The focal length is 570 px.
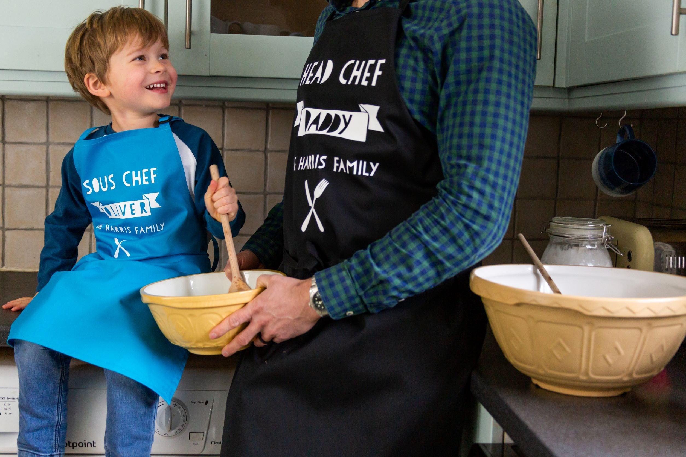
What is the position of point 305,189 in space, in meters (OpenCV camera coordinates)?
(-0.06, -0.06, 0.87)

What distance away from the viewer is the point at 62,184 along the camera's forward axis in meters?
1.23

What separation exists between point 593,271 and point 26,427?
97 cm

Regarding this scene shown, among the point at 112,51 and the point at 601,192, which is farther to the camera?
the point at 601,192

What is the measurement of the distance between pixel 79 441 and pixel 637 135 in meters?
1.50

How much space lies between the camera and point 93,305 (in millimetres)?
966

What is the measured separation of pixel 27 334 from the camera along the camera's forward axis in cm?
95

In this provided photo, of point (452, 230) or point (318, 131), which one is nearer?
point (452, 230)

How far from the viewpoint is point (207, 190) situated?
3.34 feet

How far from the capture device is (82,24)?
3.63ft

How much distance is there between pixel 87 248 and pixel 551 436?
1.29 metres

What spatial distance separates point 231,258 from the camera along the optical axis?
0.89 metres

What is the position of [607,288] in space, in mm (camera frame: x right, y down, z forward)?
(382, 86, 819)

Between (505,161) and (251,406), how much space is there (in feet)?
1.65

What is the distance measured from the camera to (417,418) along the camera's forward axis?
0.80 metres

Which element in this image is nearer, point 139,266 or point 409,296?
point 409,296

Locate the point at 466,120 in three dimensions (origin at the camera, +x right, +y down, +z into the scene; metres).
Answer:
(0.15, -0.13, 0.69)

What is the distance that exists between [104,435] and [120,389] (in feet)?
0.44

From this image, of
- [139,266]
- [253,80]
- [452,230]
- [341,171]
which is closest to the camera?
[452,230]

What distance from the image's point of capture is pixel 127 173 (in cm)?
108

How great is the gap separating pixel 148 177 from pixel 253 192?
0.47 metres

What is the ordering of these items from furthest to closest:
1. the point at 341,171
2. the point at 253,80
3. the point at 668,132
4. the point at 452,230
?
the point at 668,132 > the point at 253,80 > the point at 341,171 > the point at 452,230

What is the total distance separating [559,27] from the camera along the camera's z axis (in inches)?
47.1
